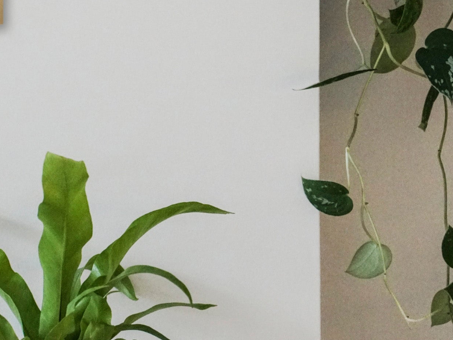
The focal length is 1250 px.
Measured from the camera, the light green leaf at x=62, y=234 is 4.6 feet away.
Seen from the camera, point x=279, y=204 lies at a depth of 5.2 feet.
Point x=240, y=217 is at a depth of 5.2 feet.
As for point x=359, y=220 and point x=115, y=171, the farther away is point x=359, y=220.
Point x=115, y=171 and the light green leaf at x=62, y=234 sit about 0.7 feet from each other.
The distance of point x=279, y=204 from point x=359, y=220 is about 1.5 feet.
